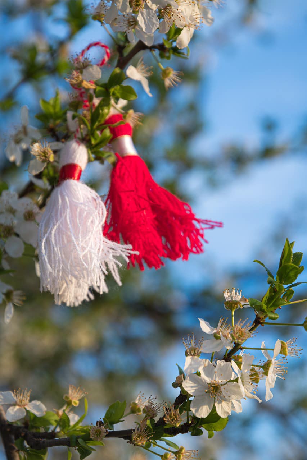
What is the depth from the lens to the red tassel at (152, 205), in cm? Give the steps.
Opposite edges: (108, 116), (212, 228)
Actual size parallel to the image plane ≈ 6.4 cm
Size in the image = √((212 − 108)² + (228 − 116)²) = 153 px
Focal length ≈ 1480 px
Distance from the camera = focal length × actual size / size in the image = 1480 × 6.4 / 153 = 61.9 cm
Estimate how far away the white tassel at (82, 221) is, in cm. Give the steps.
Opposite edges: (60, 152), (120, 284)
Actual size parallel to the image plane ≈ 5.9 cm
Size in the image = √((120 − 60)² + (284 − 152)²) = 145 px
Distance from the camera = focal length × actual size / size in the image = 1480 × 5.9 / 145 = 60.2 cm
